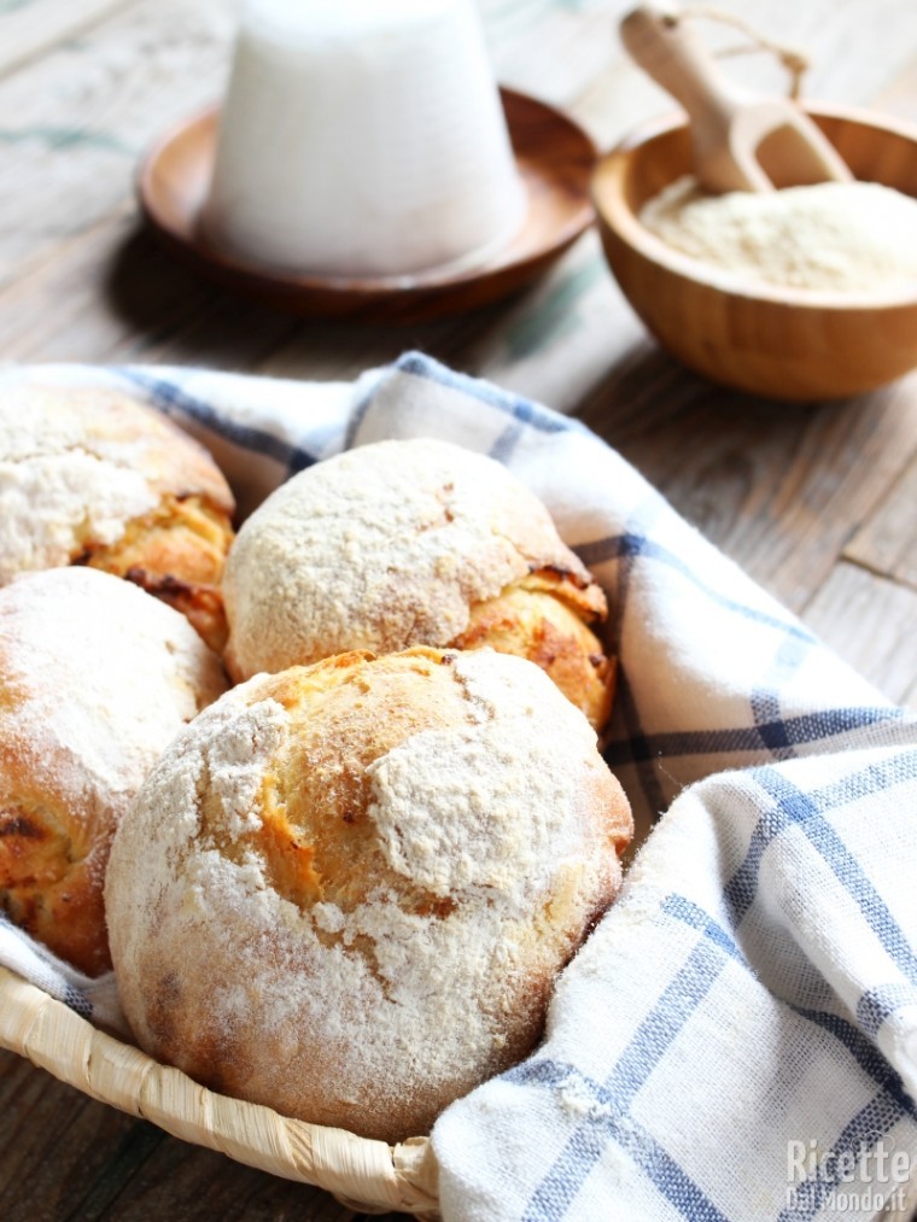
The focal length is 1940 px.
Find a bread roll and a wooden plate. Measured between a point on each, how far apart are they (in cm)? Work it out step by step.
Bread roll: at (362, 883), depth ≈ 37.4 cm
Wooden plate: at (384, 298), depth ≈ 64.9 cm
Difference in the image plane ≈ 15.8 cm
Depth difference = 64.9 - 37.4 = 27.5 cm
Distance = sqrt(difference in the image plane^2 + depth difference^2) = sqrt(15.8^2 + 27.5^2) = 31.7 cm
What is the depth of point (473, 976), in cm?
37.4
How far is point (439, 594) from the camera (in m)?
0.435
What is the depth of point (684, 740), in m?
0.456
